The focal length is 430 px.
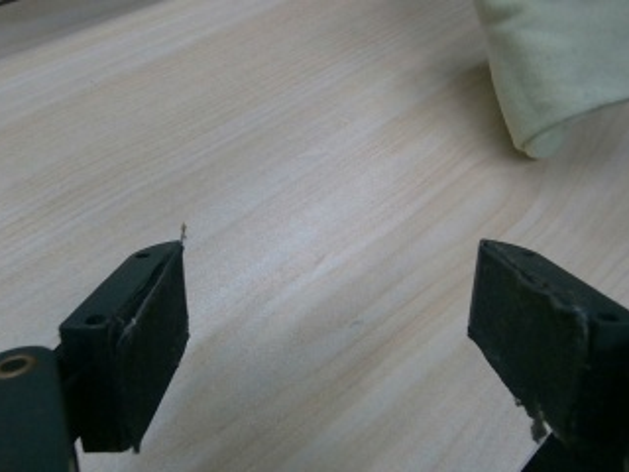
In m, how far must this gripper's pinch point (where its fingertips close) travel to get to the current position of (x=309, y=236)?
0.032

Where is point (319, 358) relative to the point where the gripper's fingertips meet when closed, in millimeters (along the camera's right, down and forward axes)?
(-3, 29, 12)

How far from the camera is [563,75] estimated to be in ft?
0.505

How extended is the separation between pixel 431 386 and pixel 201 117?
123mm

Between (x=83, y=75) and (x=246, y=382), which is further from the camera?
(x=83, y=75)

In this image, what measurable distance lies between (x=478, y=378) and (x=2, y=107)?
188mm

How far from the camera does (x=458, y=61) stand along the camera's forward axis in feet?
0.644

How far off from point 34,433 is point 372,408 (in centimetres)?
9.2

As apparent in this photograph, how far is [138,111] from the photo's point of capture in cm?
15.8

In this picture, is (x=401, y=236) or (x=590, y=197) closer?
(x=401, y=236)

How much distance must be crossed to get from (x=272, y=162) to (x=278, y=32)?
71 mm

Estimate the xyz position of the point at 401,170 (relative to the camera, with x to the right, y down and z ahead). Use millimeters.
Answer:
(33, -25, 163)

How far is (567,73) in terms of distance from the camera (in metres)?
0.154

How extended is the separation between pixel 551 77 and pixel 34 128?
0.186m

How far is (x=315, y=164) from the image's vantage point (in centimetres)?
15.8

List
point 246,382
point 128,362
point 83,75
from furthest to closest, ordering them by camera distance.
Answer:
point 83,75, point 246,382, point 128,362

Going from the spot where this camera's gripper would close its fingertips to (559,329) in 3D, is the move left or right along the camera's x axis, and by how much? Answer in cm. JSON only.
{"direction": "right", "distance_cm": 3.3}

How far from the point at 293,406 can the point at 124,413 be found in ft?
0.203

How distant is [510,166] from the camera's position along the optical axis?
17.1 centimetres

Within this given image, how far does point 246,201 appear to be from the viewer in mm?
147

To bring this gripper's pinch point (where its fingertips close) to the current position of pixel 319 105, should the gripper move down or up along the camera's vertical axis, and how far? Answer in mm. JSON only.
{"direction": "up", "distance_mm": 60}

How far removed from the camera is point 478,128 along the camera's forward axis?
178mm

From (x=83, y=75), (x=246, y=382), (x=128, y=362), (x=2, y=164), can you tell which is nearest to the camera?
(x=128, y=362)

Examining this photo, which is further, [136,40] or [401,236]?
[136,40]

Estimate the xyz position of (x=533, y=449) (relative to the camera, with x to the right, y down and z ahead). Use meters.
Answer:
(0.062, 0.060, 0.122)

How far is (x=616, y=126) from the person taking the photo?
19.0cm

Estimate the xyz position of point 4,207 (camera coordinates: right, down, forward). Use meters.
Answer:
(-0.100, -0.009, 0.133)
